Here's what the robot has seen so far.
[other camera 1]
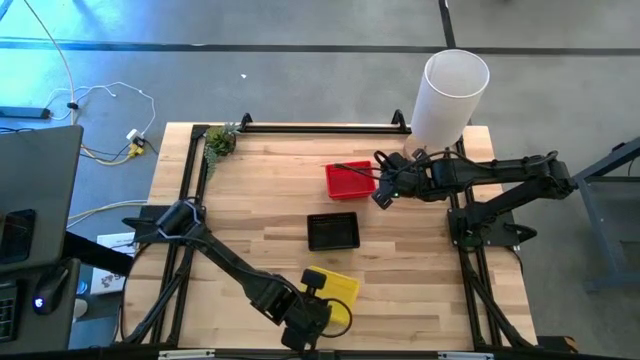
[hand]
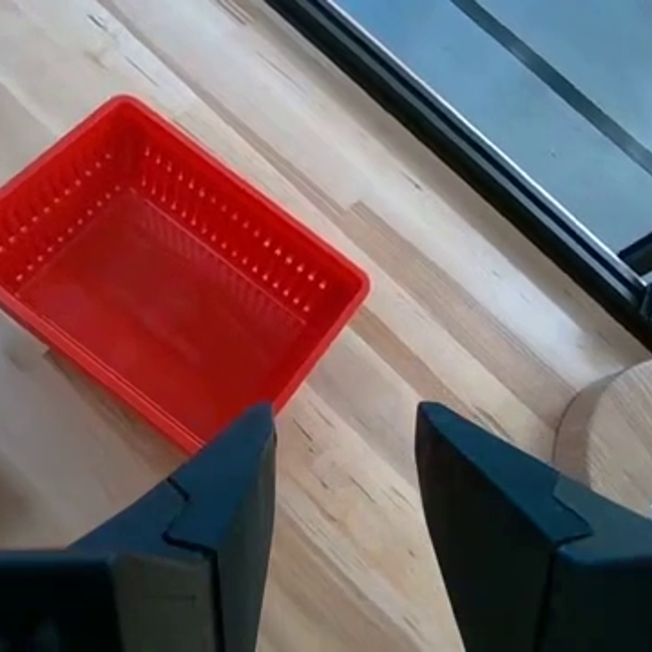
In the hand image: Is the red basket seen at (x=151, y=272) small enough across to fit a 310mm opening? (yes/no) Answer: Yes
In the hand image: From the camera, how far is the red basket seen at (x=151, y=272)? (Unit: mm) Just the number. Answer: 326
